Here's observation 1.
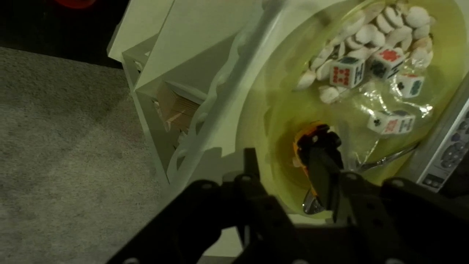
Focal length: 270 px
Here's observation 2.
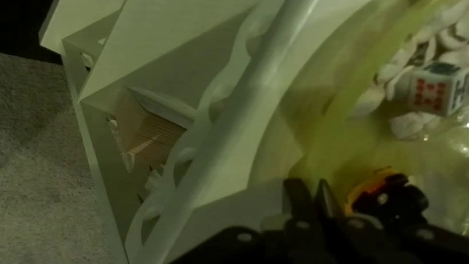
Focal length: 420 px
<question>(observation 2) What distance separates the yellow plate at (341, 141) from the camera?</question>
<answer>Roughly 0.165 m.</answer>
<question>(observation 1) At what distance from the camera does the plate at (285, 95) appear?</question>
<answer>Roughly 0.176 m from the viewpoint.</answer>
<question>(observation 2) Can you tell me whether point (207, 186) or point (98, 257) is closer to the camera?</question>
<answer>Point (207, 186) is the nearer one.</answer>
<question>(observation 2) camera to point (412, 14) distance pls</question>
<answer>Roughly 0.154 m from the viewpoint.</answer>
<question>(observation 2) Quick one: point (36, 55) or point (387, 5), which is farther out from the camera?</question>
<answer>Point (36, 55) is the more distant one.</answer>
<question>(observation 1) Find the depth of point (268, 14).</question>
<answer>Looks like 0.162 m.</answer>
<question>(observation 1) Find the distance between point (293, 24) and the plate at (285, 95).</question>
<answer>0.043 m or so.</answer>
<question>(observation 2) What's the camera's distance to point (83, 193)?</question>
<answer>1.431 m from the camera.</answer>
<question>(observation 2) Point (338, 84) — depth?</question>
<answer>Around 0.163 m.</answer>
